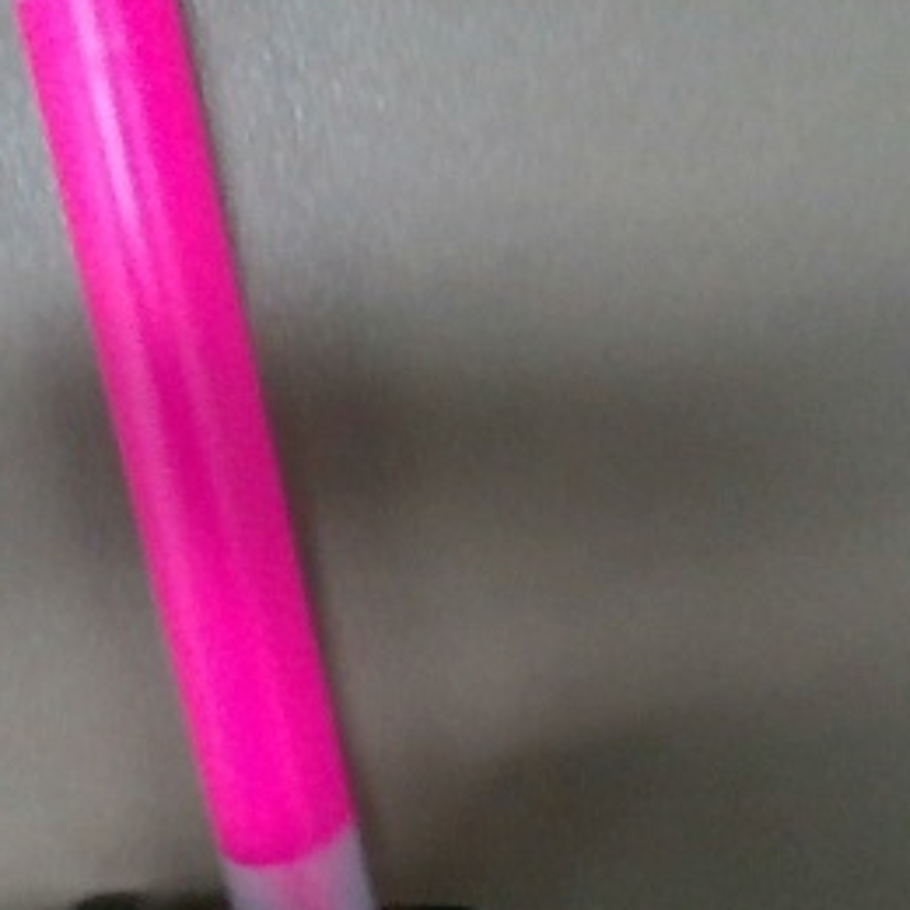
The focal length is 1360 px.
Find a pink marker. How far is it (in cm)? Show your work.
Position in the image: (103, 22)
Edges: (144, 550), (288, 519)
Size in the image = sqrt((288 - 144)^2 + (550 - 519)^2) = 147 px
Actual size ≈ 1.4 cm
Distance from the camera = focal length * actual size / size in the image = 1360 * 1.4 / 147 = 13.0 cm
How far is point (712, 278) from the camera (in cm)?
13.6
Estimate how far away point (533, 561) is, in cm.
14.1
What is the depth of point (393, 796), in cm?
14.6
